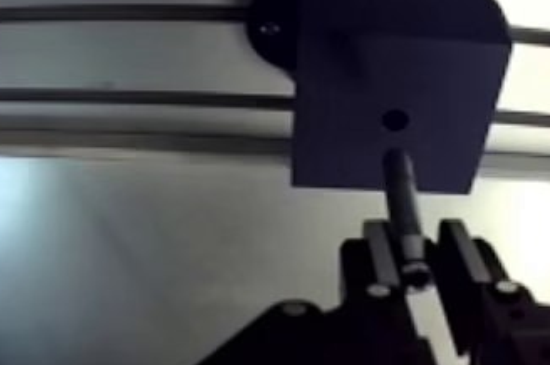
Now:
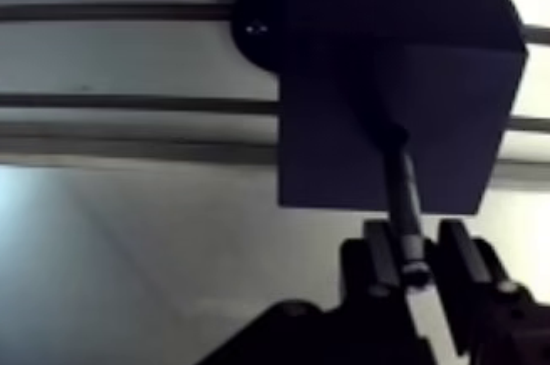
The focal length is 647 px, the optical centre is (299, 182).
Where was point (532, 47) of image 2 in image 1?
[517, 45]
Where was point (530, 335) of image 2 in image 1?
on the gripper
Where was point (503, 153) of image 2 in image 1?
[491, 144]
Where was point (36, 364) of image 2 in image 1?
[45, 357]
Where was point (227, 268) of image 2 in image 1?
[235, 257]
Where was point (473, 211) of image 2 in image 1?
[466, 191]
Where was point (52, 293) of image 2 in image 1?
[66, 284]
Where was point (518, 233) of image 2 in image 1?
[506, 221]
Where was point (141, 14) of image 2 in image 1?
[163, 15]
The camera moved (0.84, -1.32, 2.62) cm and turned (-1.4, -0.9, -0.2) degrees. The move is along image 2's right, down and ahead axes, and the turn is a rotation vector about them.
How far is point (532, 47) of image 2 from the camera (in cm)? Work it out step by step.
In image 1: (517, 45)
Lens distortion: too large to triangulate
Depth ≈ 25.9 cm
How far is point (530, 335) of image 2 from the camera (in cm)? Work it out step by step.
In image 1: it moves with the camera, so can't triangulate
Depth ≈ 11.2 cm
